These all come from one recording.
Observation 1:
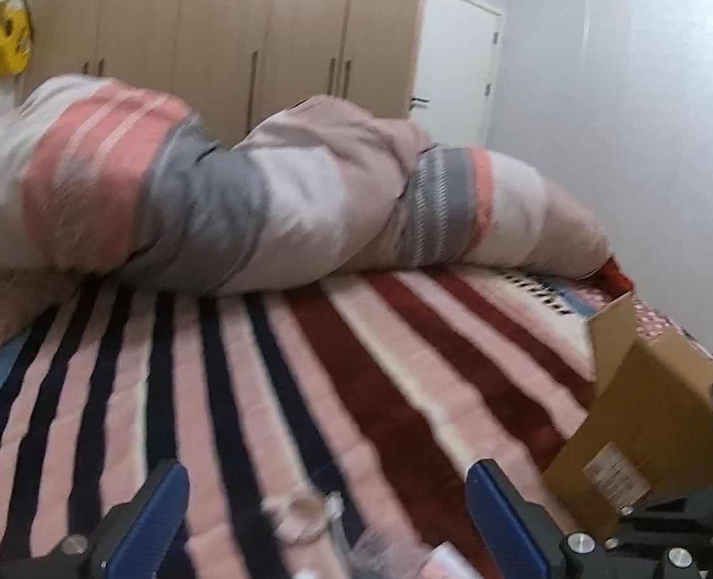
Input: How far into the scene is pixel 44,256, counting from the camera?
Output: The distance between the lens and pixel 44,256 is 0.388 meters.
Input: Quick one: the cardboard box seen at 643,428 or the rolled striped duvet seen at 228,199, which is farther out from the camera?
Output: From the camera's viewpoint, the farther of the rolled striped duvet seen at 228,199 and the cardboard box seen at 643,428 is the rolled striped duvet.
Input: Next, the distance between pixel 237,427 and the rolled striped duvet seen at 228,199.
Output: From pixel 237,427 to the rolled striped duvet seen at 228,199 it is 0.289 meters.
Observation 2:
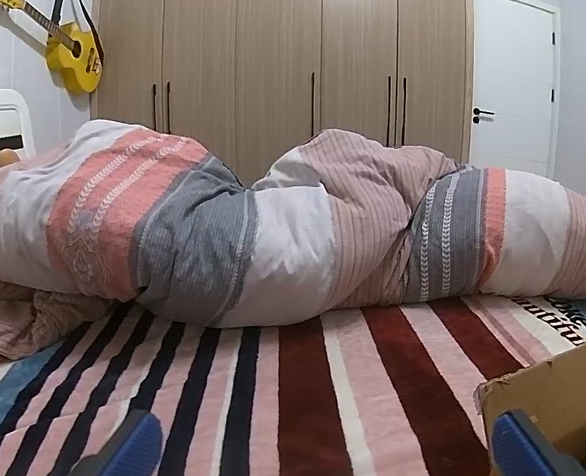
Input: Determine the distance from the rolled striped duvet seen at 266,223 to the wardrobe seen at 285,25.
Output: The rolled striped duvet seen at 266,223 and the wardrobe seen at 285,25 are 1.696 meters apart.
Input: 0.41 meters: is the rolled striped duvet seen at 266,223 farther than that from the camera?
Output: yes
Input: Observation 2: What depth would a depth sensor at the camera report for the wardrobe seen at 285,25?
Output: The wardrobe seen at 285,25 sits 1.897 meters from the camera.
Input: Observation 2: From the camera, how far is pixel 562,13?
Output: Looking through the camera, pixel 562,13 is about 2.200 meters away.
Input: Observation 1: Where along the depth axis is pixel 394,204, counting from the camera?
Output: From where the picture was taken, pixel 394,204 is about 0.689 meters away.
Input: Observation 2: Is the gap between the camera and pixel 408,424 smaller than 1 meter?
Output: yes
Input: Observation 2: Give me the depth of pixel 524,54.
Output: The estimated depth of pixel 524,54 from the camera is 2.382 meters.
